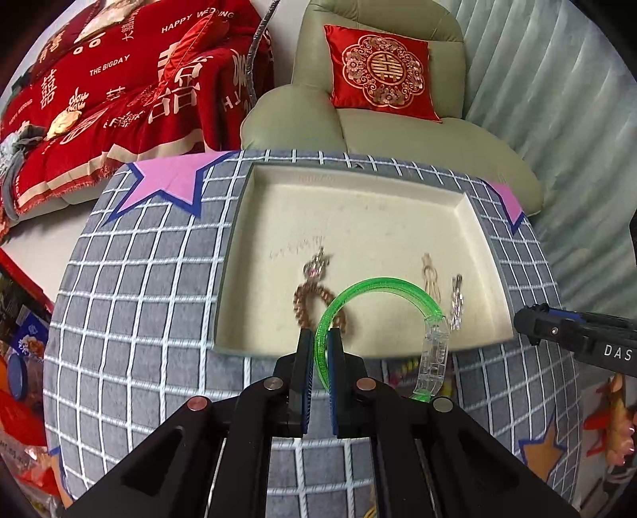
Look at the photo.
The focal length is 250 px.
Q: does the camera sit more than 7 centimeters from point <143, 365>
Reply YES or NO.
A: YES
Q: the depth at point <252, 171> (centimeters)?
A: That's 26.2 centimeters.
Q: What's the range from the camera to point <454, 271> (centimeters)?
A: 25.9 centimeters from the camera.
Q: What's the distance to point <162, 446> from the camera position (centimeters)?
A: 4.4 centimeters from the camera.
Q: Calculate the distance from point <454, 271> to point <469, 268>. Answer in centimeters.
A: Somewhere around 2.9 centimeters.
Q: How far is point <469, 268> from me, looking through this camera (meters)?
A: It's roughly 0.267 meters from the lens.
